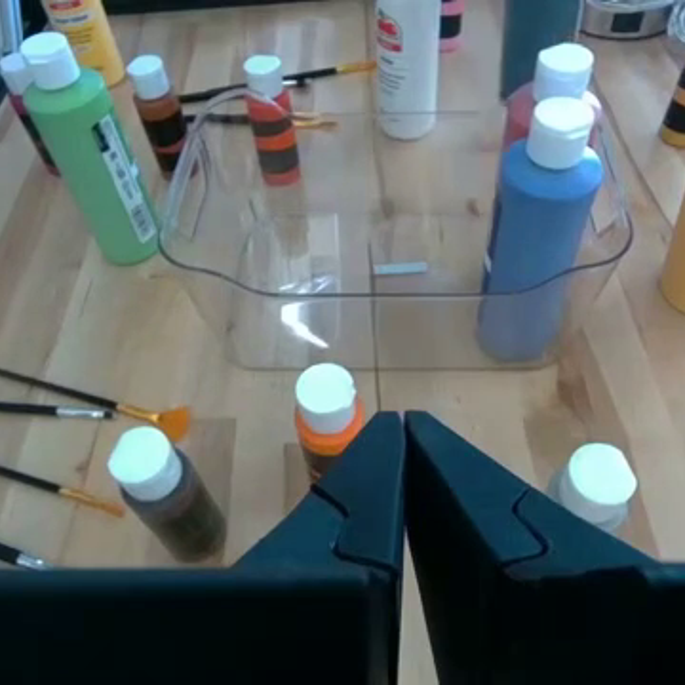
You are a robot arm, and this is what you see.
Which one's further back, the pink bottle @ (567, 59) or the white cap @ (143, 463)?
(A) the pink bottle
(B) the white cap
A
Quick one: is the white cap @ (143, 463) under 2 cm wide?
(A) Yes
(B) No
B
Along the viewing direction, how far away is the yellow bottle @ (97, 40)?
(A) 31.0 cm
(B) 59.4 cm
B
